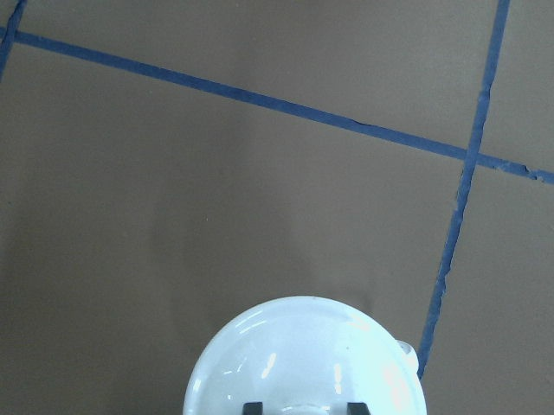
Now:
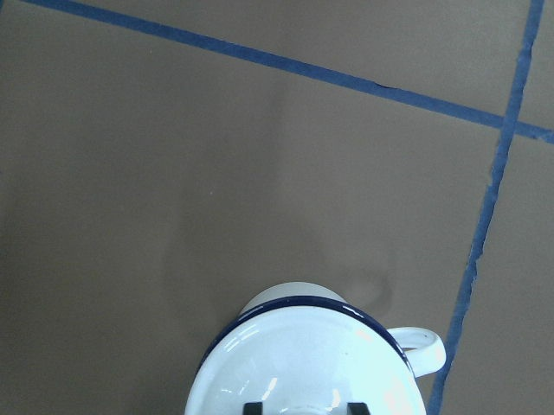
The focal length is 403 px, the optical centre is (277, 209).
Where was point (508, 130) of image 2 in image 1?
[471, 161]
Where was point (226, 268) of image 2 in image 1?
[223, 287]
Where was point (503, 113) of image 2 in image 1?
[466, 146]
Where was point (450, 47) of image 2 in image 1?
[419, 88]
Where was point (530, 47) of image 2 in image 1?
[488, 89]
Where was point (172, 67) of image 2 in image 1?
[173, 106]
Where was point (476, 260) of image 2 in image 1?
[445, 276]
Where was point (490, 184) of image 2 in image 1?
[456, 208]
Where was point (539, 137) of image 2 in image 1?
[498, 166]
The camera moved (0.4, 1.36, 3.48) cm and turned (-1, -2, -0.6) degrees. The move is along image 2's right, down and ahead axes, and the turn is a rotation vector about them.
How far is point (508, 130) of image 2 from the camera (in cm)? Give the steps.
Same point in image 1: (471, 161)
Lens distortion: small
Without the rotation = (471, 161) rotated by (1, 2, 0.6) degrees = (490, 155)
Shift in y = 155 − 130 = 25 px
Pixels from centre = 155 − 209 = -54 px
Depth = (focal length × move down − pixels from centre × move ahead) / shift = (403 × 1.36 − (-54) × 3.48) / 25 = (548.08 − (-187.92)) / 25 = 736 / 25 = 29.4 cm
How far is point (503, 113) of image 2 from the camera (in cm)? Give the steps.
Same point in image 1: (466, 146)
Lens distortion: small
Without the rotation = (466, 146) rotated by (1, 2, 0.6) degrees = (485, 140)
Shift in y = 140 − 113 = 27 px
Pixels from centre = 140 − 209 = -69 px
Depth = (focal length × move down − pixels from centre × move ahead) / shift = (403 × 1.36 − (-69) × 3.48) / 27 = (548.08 − (-240.12)) / 27 = 788.2 / 27 = 29.2 cm
